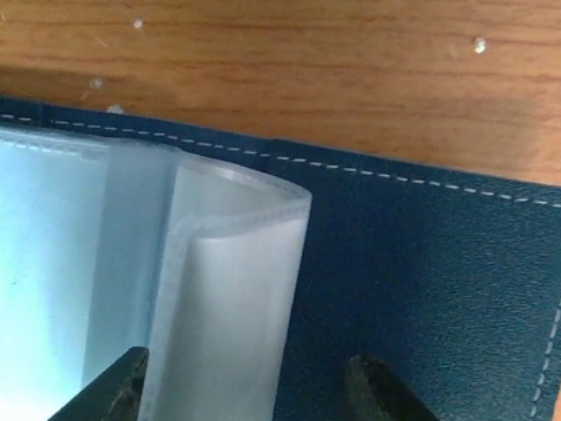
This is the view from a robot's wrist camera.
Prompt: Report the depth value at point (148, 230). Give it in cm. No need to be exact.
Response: About 9 centimeters from the camera.

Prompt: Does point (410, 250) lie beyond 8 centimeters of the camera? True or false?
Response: True.

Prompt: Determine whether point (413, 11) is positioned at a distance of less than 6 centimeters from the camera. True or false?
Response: False.

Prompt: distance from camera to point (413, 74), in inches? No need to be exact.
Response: Approximately 4 inches.

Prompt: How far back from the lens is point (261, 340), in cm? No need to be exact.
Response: About 10 centimeters from the camera.

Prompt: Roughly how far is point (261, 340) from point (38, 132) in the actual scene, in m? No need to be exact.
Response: About 0.05 meters.

